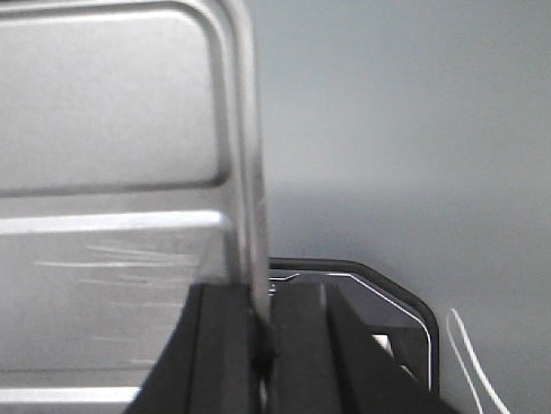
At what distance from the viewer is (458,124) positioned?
883 mm

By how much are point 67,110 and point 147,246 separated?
36 mm

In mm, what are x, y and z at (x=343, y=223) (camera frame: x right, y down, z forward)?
(116, 27, 960)

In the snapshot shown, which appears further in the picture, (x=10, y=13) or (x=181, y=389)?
(x=10, y=13)

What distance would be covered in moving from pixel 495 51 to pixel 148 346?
0.896m

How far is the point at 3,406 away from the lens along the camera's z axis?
0.151m

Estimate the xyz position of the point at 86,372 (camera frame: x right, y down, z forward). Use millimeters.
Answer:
(-49, 43, 148)

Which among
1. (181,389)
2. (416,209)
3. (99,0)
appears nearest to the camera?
(181,389)

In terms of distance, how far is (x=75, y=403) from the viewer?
150 mm

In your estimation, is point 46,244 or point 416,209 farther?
point 416,209

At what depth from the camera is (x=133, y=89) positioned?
0.399ft

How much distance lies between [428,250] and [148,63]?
84.3 cm

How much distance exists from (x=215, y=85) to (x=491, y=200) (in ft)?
2.859

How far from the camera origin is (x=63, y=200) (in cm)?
13.1

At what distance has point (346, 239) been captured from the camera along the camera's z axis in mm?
972

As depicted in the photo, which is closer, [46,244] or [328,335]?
[328,335]

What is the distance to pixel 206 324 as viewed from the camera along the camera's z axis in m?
0.105

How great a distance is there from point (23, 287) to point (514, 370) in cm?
99.3

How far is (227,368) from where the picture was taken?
3.60 inches

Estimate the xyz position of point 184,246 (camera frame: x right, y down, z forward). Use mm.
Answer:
(-22, 9, 133)

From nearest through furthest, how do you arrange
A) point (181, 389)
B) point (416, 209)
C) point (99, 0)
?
point (181, 389) → point (99, 0) → point (416, 209)

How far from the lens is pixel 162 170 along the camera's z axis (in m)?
0.127
